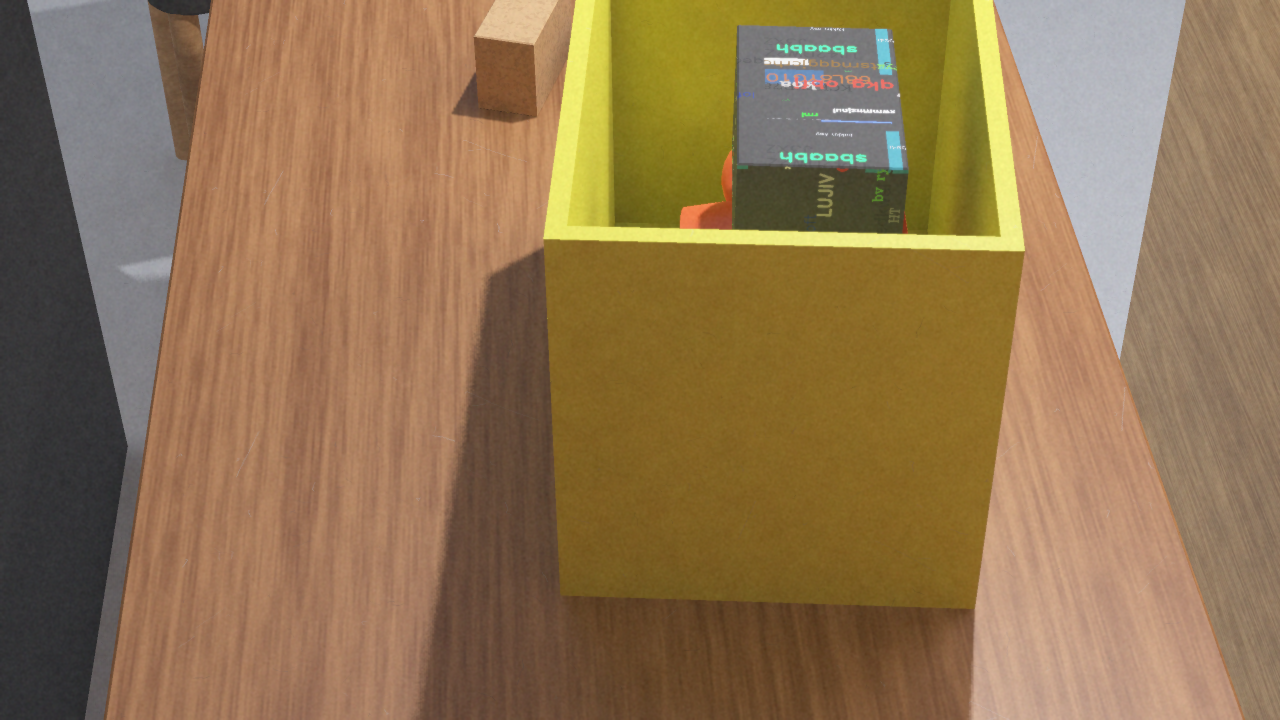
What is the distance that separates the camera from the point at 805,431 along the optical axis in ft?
3.208

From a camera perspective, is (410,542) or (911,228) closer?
(410,542)

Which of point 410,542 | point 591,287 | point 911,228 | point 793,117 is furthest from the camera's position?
point 911,228

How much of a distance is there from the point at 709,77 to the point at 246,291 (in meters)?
0.287

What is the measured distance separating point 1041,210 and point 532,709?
0.470m

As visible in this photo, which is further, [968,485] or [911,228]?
[911,228]

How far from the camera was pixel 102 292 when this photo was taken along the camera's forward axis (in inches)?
95.17

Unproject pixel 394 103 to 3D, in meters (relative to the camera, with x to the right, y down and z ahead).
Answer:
(-0.154, -0.161, 1.371)

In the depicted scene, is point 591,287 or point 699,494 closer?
point 591,287

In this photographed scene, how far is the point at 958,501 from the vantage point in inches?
39.44

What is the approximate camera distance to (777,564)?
1036 millimetres

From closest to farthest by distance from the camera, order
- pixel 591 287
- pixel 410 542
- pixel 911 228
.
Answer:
pixel 591 287 < pixel 410 542 < pixel 911 228

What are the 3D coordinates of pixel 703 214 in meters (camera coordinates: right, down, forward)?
(0.032, -0.073, 1.095)

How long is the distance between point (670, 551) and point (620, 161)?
0.294 metres

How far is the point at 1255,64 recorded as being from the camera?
5.841 ft

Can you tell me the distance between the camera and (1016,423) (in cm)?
114.7

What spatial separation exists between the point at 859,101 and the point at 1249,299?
92.2 cm

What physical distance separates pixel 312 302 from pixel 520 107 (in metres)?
0.211

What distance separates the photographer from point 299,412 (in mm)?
1157

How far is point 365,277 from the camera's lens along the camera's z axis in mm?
1242

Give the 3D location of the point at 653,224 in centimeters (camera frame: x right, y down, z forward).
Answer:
(0.8, -7.9, 127.1)

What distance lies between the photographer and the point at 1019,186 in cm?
130.1

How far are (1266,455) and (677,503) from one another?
3.066ft
